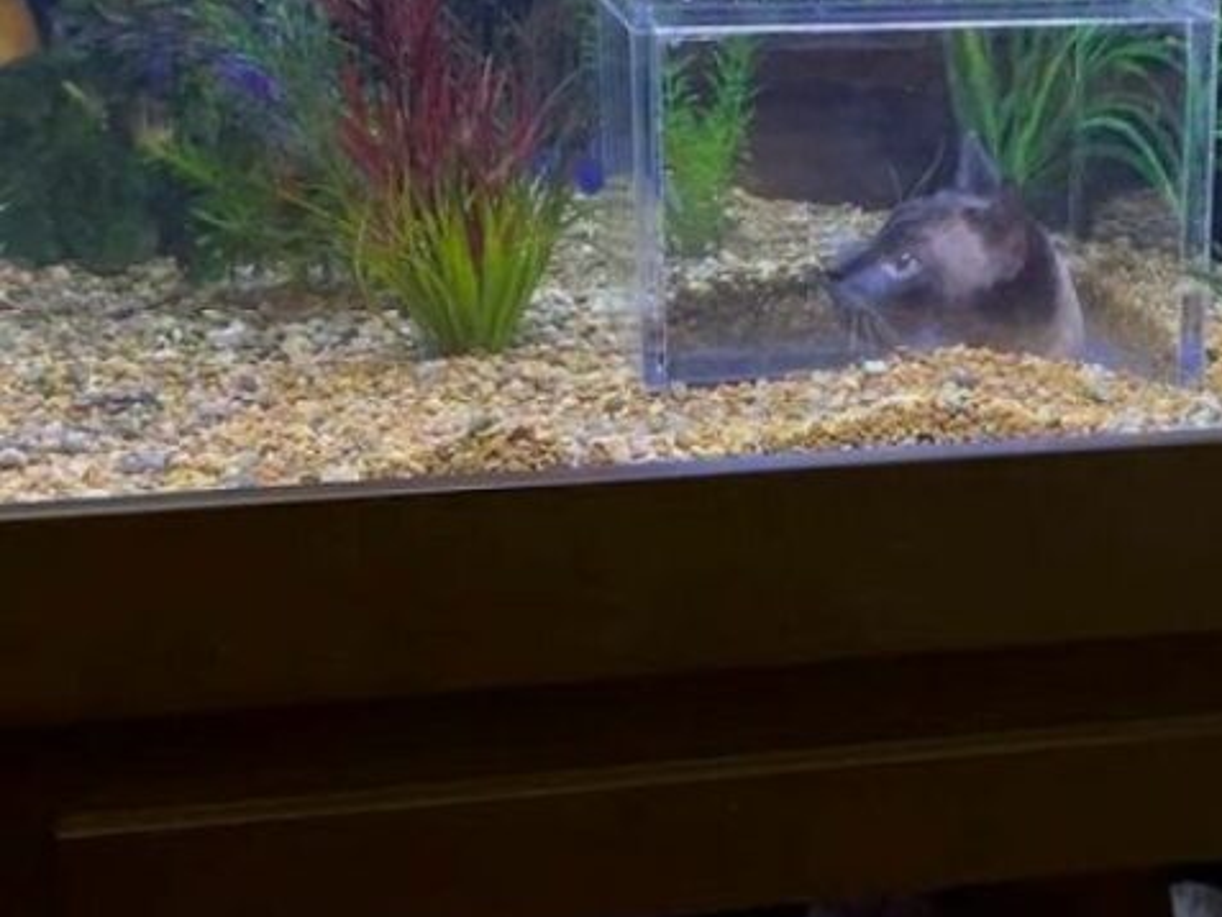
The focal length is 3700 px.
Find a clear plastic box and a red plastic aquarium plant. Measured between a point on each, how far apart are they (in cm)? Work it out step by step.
Clear plastic box: at (910, 165), depth ~ 186.5 cm
Red plastic aquarium plant: at (400, 39), depth ~ 184.0 cm
Difference in the image plane ~ 26.1 cm
Depth difference = 186.5 - 184.0 = 2.5 cm
Straight-line distance = sqrt(difference in the image plane**2 + depth difference**2) = sqrt(26.1**2 + 2.5**2) = 26.2 cm
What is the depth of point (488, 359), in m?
1.816
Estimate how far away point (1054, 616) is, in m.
1.671
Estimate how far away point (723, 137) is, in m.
1.833
